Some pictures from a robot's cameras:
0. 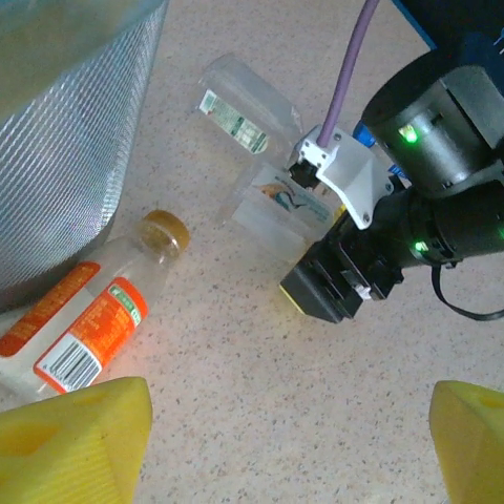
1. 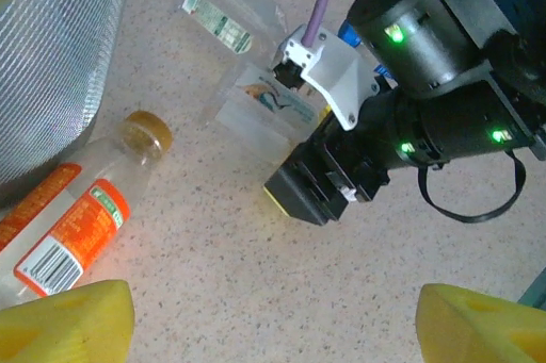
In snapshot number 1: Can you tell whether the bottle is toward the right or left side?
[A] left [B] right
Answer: [A] left
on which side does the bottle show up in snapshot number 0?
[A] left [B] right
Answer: [A] left
